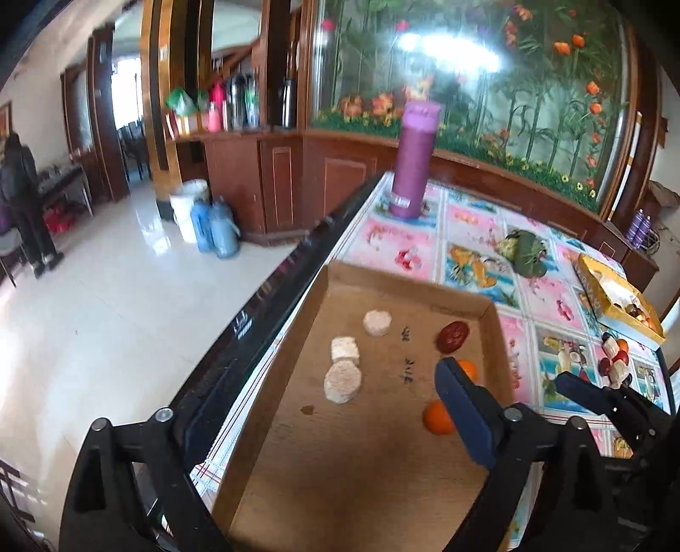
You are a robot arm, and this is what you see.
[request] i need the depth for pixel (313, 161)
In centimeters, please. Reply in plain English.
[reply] Pixel (313, 161) has a depth from the camera of 130.3 centimeters.
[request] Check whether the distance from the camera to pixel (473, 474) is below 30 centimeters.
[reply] Yes
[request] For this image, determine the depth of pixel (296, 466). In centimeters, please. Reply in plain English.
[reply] In this image, the depth of pixel (296, 466) is roughly 16.4 centimeters.
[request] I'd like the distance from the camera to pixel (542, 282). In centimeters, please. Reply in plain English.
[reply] Looking through the camera, pixel (542, 282) is about 35.8 centimeters away.
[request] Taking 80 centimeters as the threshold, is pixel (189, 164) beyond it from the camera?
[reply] Yes
